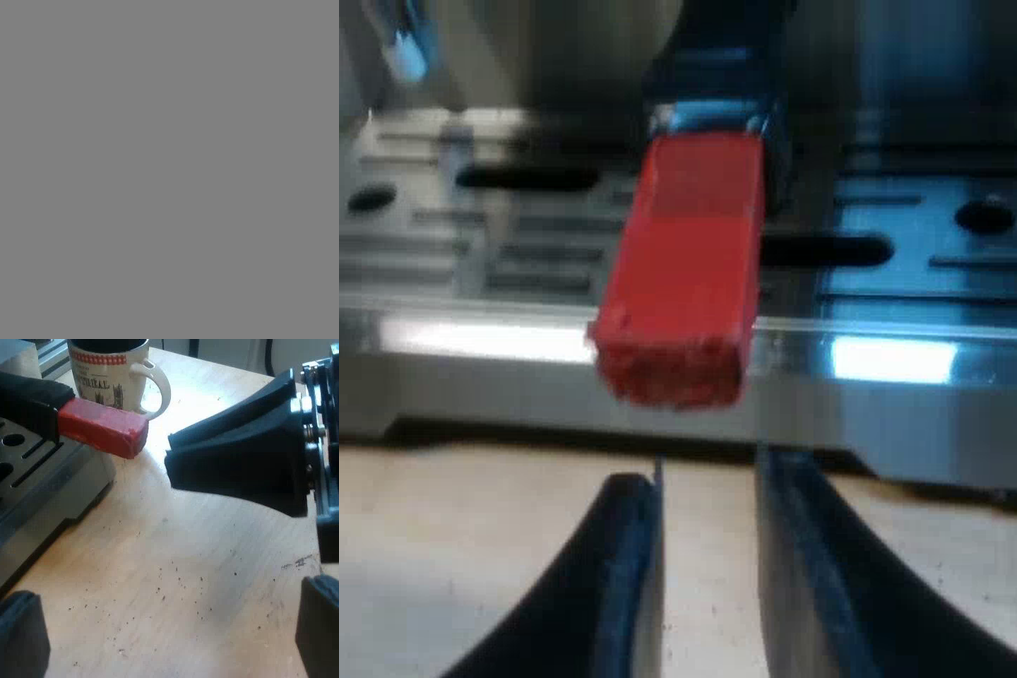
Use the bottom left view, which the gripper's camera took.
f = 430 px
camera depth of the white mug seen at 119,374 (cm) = 42.0
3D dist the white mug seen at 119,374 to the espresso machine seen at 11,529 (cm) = 19.5
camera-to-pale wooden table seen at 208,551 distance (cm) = 36.6
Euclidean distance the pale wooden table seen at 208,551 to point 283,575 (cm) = 6.3
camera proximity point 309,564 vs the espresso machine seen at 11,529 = espresso machine seen at 11,529
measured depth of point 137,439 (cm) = 22.8
